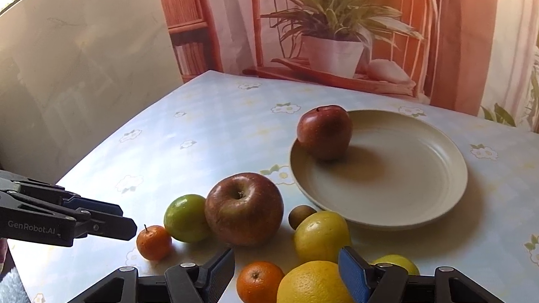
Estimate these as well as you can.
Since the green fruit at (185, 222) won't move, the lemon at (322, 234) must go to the left in the image to meet it.
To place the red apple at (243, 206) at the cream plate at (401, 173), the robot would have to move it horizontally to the right in the image.
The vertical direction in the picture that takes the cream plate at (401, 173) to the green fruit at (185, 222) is down.
